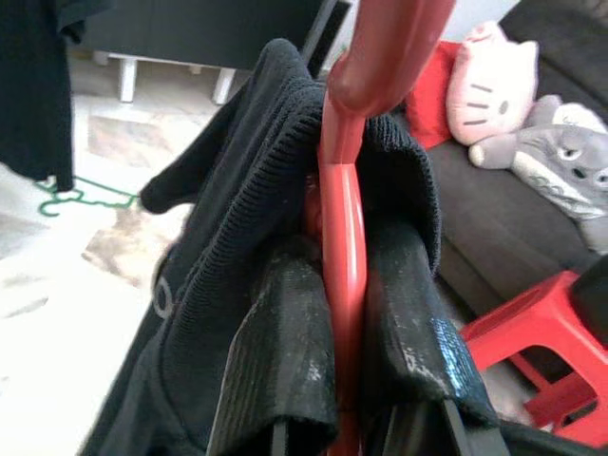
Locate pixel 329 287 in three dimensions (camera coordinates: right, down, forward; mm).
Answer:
(3, 10, 66)

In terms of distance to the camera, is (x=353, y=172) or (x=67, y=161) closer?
(x=353, y=172)

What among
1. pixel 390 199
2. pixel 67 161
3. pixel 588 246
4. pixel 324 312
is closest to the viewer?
pixel 324 312

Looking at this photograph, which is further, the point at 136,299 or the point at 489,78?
the point at 489,78

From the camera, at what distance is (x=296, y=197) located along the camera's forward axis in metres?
0.082

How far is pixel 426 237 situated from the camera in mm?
85

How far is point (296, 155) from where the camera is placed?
0.076m

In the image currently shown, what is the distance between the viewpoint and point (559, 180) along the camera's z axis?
1.155m

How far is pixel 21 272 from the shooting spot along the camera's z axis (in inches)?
30.86

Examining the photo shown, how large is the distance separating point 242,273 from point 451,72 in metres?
1.296

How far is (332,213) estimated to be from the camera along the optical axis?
67 mm

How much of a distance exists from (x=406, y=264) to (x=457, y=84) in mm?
1244

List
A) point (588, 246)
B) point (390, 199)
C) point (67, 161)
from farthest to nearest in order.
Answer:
point (588, 246)
point (67, 161)
point (390, 199)

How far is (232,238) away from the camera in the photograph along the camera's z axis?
0.085 meters

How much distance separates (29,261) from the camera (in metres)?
0.803

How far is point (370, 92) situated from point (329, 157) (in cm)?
1.4

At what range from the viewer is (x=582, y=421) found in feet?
2.770

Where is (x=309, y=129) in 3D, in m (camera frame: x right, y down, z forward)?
(0.000, -0.018, 0.073)

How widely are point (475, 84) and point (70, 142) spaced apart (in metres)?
1.064

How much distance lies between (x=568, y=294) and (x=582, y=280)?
0.154 feet

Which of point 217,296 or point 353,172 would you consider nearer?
point 353,172

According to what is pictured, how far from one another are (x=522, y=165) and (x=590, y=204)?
0.703 feet

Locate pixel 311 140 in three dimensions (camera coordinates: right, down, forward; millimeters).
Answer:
(0, -17, 74)
